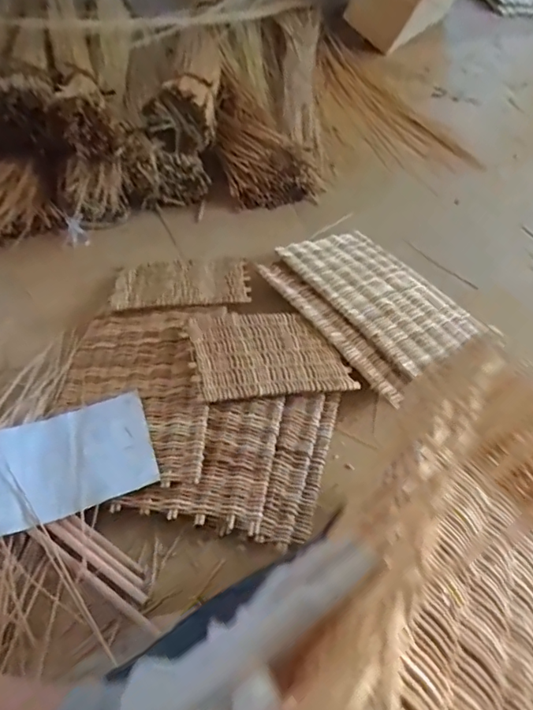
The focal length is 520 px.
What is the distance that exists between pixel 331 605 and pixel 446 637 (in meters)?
0.214

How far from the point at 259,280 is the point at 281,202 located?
1.437ft

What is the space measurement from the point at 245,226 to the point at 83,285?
0.552 metres

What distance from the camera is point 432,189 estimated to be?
167.0 cm

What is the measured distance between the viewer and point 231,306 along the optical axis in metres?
1.247

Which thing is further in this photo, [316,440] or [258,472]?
[316,440]

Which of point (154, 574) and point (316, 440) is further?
point (316, 440)

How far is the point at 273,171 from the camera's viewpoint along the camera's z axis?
5.097 feet

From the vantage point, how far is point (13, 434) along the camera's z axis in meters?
0.988

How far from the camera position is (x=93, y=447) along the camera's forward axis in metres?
0.977

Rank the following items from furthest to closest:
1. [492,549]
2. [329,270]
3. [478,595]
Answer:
[329,270], [492,549], [478,595]

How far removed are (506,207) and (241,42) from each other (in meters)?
1.266

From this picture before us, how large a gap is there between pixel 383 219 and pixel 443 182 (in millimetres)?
273

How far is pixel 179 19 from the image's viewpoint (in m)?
2.178

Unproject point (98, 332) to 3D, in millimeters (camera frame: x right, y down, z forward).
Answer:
(-400, -52, 1221)

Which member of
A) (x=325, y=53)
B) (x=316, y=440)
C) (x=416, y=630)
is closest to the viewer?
(x=416, y=630)

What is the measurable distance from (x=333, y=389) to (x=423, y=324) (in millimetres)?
305

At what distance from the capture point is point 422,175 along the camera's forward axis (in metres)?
1.708

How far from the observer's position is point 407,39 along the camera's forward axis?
2387 millimetres

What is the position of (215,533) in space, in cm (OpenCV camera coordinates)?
(-9.1, 31.9, 91.6)

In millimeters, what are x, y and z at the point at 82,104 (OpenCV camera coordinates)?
(-489, -666, 1366)

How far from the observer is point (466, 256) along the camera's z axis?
1.532m

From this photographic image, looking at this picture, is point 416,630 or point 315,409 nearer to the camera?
point 416,630
